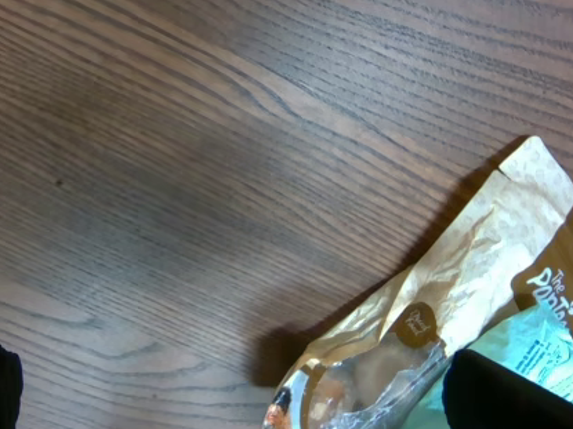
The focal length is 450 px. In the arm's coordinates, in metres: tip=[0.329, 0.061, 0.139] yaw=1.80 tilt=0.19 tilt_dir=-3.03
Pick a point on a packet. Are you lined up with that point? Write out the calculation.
Packet: pixel (525, 253)
Going straight down, the gripper lands at: (219, 201)
Error right in the picture ≈ 0.154 m
Error up in the picture ≈ -0.021 m
Picture right, in the arm's axes = (cos(yaw), sin(yaw)) = (cos(1.80), sin(1.80)) = (-0.227, 0.974)
Picture up, in the arm's axes = (-sin(yaw), cos(yaw)) = (-0.974, -0.227)
Move = error right × picture right + error up × picture up = 0.154 × (-0.227, 0.974) + (-0.021) × (-0.974, -0.227) = (-0.015, 0.155) m
Target = tip + move = (0.329, 0.061) + (-0.015, 0.155) = (0.314, 0.216) m
Distance to move = √((-0.015)² + 0.155²) = 0.156 m
Lined up (within 0.02 m)? 0.156 ≥ 0.02, so no
